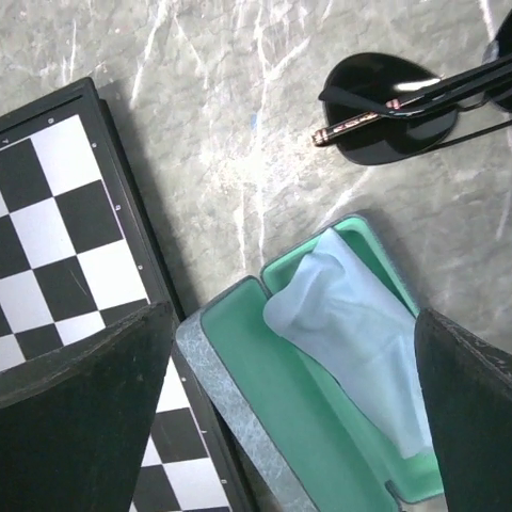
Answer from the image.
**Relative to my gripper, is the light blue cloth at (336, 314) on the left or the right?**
right

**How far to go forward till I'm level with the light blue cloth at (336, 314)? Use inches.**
2.1

